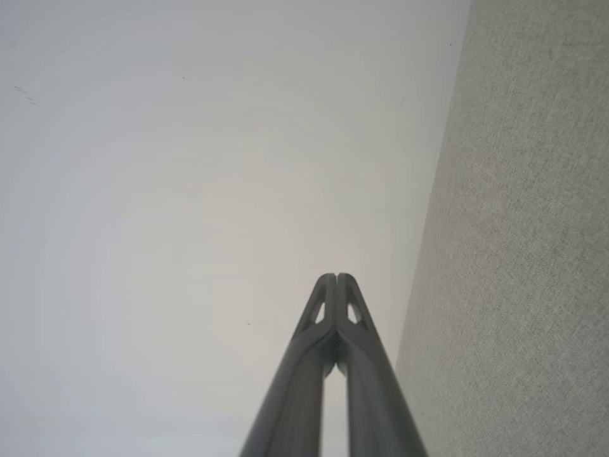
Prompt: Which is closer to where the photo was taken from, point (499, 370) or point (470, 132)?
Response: Point (499, 370).

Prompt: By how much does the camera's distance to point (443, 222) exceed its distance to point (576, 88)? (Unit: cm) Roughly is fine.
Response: About 18 centimetres.

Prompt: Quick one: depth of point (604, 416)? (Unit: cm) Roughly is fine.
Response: About 12 centimetres.

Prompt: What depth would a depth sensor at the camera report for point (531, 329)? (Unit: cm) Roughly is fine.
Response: About 17 centimetres.

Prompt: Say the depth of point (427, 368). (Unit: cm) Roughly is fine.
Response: About 35 centimetres.

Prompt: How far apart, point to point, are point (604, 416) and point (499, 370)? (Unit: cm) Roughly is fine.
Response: About 8 centimetres.

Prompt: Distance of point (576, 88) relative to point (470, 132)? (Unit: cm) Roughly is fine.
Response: About 12 centimetres.

